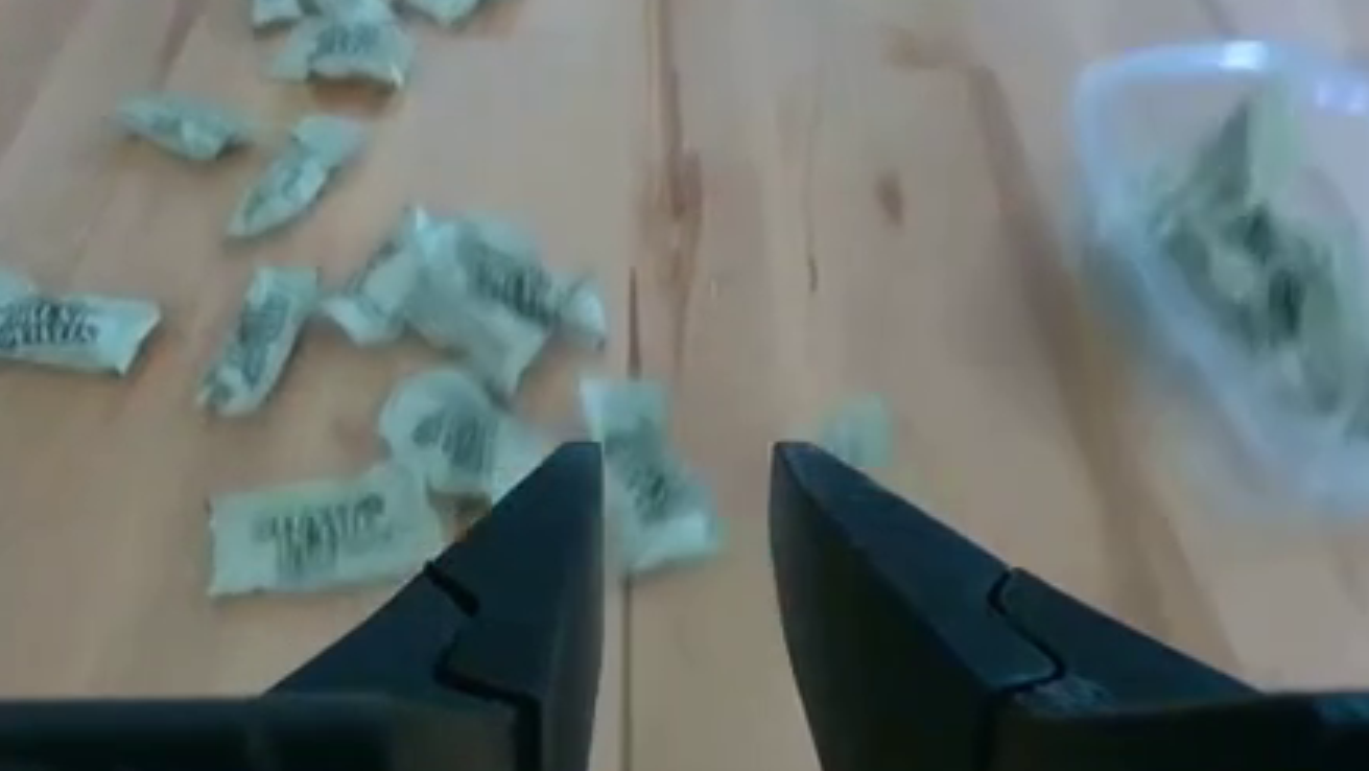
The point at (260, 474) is 0.000 meters above the work surface.
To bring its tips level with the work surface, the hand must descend 0.136 meters.
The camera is 0.233 meters above the work surface.
